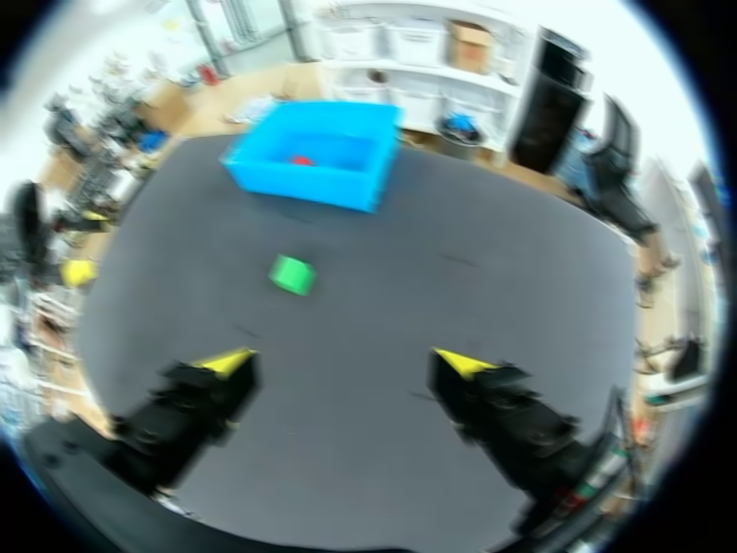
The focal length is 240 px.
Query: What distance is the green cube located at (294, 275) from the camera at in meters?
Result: Depth: 0.255 m.
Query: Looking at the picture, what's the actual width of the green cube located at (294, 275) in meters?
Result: Probably around 0.039 m.
